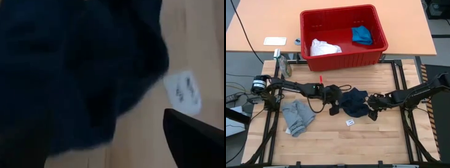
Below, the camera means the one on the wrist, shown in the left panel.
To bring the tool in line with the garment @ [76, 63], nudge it left.
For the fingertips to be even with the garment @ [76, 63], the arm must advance 0.117 meters.
